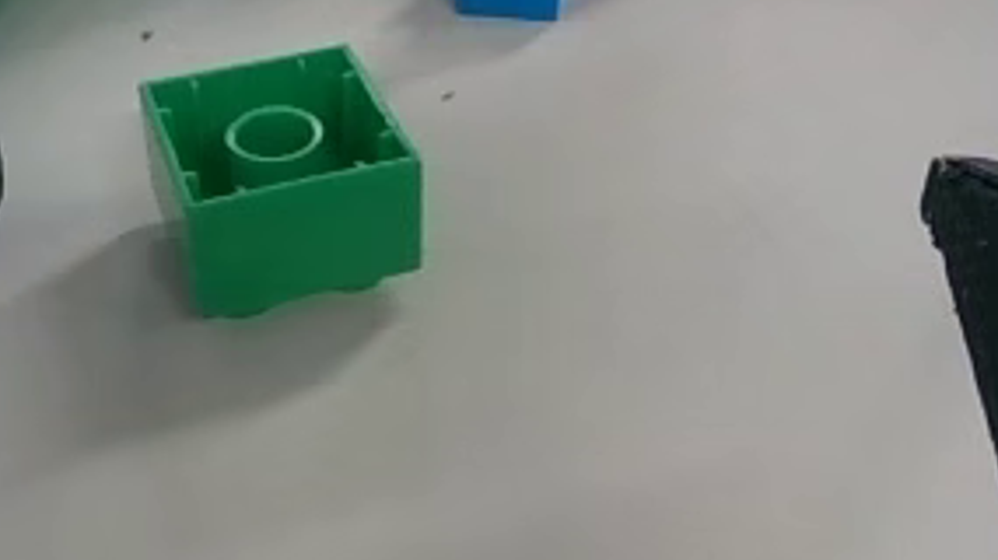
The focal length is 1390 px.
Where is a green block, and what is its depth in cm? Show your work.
Position in the image: (288, 176)
Edge pixels: (167, 205), (414, 152)
Size in pixels = √((414 − 167)² + (205 − 152)²) = 253 px
Physical size ≈ 3.4 cm
Depth = focal length × physical size ÷ size in pixels = 1390 × 3.4 ÷ 253 = 18.7 cm
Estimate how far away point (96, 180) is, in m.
0.219
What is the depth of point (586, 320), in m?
0.190
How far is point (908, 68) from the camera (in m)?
0.239
